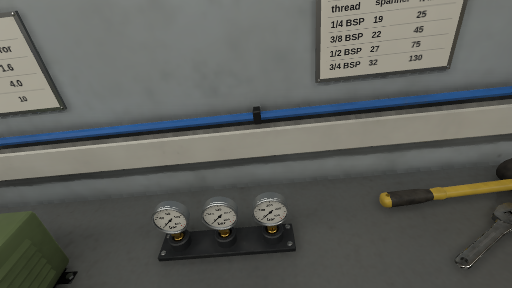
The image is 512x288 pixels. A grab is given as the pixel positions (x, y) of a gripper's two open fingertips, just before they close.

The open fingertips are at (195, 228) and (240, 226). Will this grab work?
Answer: No

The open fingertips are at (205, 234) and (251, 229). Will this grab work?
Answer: No

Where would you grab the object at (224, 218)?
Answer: [[199, 214], [241, 212]]

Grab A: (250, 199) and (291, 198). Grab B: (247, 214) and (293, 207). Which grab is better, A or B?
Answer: B

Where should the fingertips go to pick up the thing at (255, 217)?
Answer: [[249, 210], [292, 211]]

